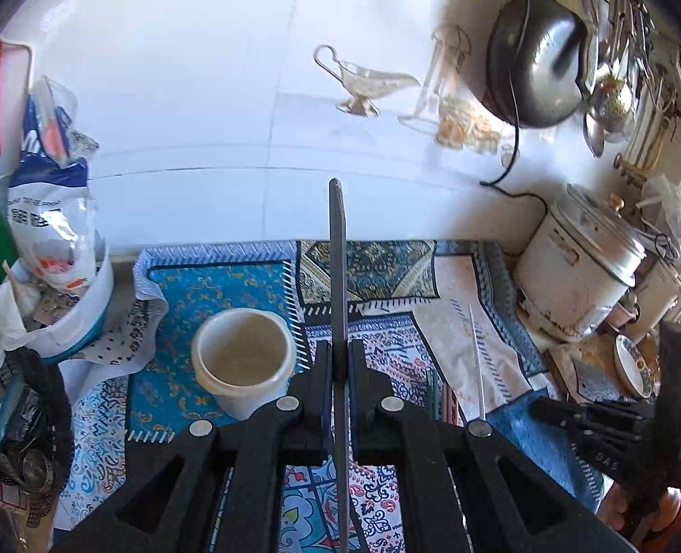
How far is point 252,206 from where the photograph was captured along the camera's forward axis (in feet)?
1.159

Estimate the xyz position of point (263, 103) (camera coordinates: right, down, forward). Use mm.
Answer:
(-86, -193, 263)

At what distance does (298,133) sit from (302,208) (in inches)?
4.25

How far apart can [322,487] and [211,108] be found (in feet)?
1.376

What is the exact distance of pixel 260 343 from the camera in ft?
0.871

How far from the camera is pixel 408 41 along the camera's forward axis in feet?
0.784

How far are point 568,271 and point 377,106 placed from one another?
1.395 feet

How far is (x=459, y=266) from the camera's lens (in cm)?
50.7

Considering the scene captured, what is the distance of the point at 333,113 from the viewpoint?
29.3cm

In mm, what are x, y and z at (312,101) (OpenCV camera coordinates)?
(-32, -200, 276)

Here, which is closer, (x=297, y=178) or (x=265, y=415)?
(x=265, y=415)

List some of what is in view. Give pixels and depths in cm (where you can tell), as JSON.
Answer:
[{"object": "grubby white rice cooker", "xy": [579, 281], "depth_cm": 37.0}, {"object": "white cup", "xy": [243, 350], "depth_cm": 26.5}, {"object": "grey chopstick", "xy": [337, 258]}]

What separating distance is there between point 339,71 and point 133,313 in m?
0.378

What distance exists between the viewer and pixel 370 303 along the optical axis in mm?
430

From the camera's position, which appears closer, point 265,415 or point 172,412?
point 265,415

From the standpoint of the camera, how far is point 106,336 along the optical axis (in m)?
0.261

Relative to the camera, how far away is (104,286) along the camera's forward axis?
9.59 inches

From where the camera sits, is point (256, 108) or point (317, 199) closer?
point (256, 108)
